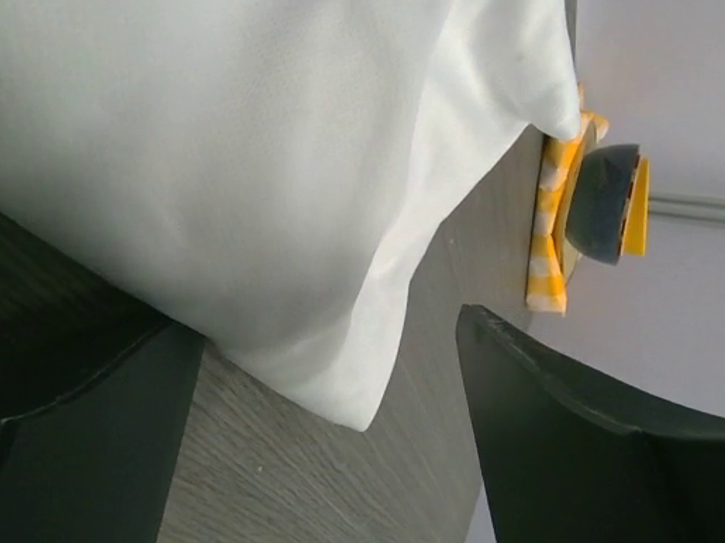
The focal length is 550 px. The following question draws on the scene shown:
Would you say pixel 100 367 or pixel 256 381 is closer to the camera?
pixel 100 367

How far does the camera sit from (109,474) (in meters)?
0.092

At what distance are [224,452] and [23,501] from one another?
4.57 inches

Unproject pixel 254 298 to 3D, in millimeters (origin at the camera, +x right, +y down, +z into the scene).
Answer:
(-25, 6, 124)

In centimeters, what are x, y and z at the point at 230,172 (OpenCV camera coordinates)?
(-2.6, -1.9, 10.6)

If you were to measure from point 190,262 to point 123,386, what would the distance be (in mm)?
28

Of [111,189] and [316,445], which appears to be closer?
[111,189]

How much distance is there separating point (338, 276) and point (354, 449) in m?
0.166

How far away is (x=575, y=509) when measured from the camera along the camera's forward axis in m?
0.080

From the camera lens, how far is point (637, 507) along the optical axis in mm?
65

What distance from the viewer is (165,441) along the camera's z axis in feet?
0.400

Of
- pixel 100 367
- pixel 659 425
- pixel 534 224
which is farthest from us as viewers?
pixel 534 224

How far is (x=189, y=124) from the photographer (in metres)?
0.098

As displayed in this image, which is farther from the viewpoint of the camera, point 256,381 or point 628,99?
point 628,99

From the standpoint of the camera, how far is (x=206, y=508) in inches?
6.90

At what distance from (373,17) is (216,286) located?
0.225 feet

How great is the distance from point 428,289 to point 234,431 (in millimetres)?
174

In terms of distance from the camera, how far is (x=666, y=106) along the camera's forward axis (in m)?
0.706

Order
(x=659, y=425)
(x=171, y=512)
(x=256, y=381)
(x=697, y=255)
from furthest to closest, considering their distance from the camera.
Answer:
(x=697, y=255)
(x=256, y=381)
(x=171, y=512)
(x=659, y=425)

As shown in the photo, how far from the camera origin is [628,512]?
6.7 centimetres

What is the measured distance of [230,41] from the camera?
0.098 metres

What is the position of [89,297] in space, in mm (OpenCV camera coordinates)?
(-61, 6, 120)
